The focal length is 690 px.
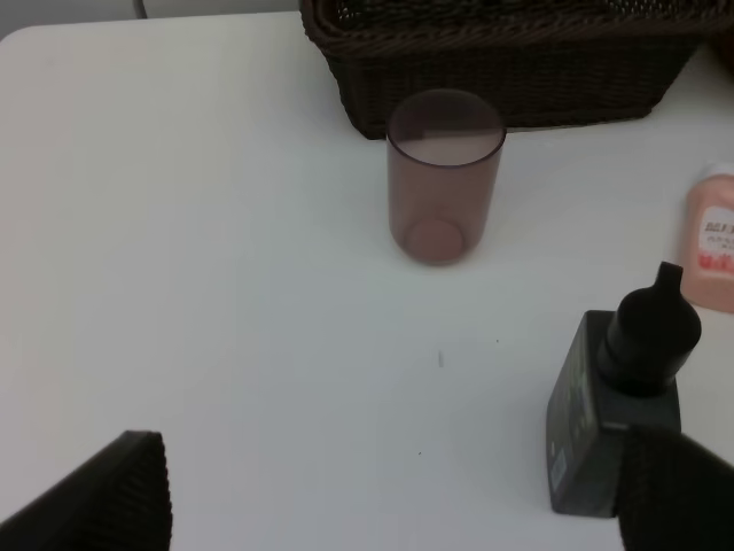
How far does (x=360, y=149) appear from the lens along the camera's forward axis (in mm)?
514

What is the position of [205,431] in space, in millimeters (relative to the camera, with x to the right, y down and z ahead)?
(-89, 80, 370)

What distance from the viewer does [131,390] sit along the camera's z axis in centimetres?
38.7

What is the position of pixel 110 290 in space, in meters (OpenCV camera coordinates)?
(-0.162, 0.007, 0.432)

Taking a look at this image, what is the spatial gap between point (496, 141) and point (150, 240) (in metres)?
0.232

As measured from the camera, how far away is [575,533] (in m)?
0.334

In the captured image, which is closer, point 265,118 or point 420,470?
point 420,470

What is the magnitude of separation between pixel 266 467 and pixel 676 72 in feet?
1.233

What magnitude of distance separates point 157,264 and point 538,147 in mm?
281

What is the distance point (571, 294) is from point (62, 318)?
30.7 centimetres

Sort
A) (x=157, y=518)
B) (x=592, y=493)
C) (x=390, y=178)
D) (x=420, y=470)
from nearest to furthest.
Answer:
(x=157, y=518) → (x=592, y=493) → (x=420, y=470) → (x=390, y=178)

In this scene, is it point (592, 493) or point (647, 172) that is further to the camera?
point (647, 172)

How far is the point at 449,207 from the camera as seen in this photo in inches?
15.38

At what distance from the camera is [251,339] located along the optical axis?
16.04 inches

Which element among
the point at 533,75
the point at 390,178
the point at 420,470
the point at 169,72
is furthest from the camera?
the point at 169,72

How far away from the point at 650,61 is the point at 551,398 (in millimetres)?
255

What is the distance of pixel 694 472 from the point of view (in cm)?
9.4

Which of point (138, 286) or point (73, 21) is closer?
point (138, 286)

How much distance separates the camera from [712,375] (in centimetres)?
38.8

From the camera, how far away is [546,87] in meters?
0.485

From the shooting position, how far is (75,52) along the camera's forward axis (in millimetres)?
597

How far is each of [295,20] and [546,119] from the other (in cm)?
25.3

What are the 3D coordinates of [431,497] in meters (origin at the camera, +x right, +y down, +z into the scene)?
(0.029, 0.108, 0.346)
